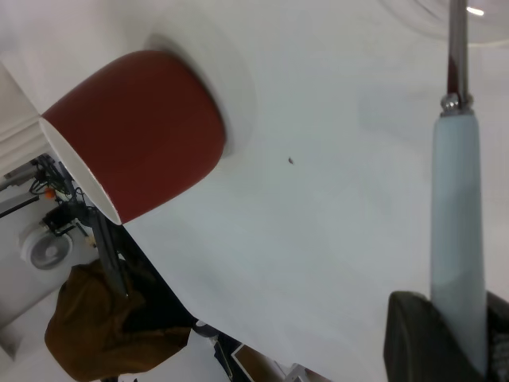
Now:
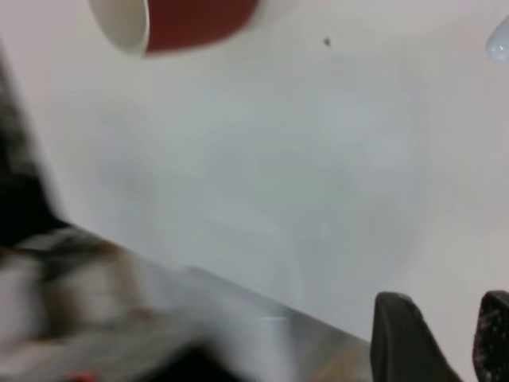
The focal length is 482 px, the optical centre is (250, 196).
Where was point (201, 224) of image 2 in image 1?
[276, 326]
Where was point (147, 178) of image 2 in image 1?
[221, 284]
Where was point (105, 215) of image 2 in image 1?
[208, 314]
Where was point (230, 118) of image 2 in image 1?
[253, 233]
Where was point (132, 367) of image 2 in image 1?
out of view
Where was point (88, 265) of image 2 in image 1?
hidden
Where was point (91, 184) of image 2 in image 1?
[188, 288]
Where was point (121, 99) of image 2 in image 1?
[177, 218]
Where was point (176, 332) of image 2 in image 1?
out of view
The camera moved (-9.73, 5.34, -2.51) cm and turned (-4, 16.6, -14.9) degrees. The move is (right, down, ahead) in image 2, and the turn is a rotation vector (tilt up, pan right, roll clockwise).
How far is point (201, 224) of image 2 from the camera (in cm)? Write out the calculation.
Same point in image 1: (276, 326)
Lens distortion: small
Without the rotation = (276, 326) rotated by (4, -16.6, 14.9) degrees = (105, 279)
Parallax in x = 105 - 201 = -96 px
Pixels from centre = 105 - 250 = -145 px
Depth = (focal length · move right - pixels from centre · move ahead) / parallax = (482 · (-9.73) - (-145) · (-2.51)) / (-96) = (-4689.86 - 363.95) / (-96) = -5053.81 / (-96) = 52.6 cm
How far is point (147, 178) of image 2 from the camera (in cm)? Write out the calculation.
Same point in image 1: (221, 284)
Lens distortion: small
Without the rotation = (221, 284) rotated by (4, -16.6, 14.9) degrees = (58, 225)
Parallax in x = 58 - 147 = -89 px
Pixels from centre = 58 - 250 = -192 px
Depth = (focal length · move right - pixels from centre · move ahead) / parallax = (482 · (-9.73) - (-192) · (-2.51)) / (-89) = (-4689.86 - 481.92) / (-89) = -5171.78 / (-89) = 58.1 cm
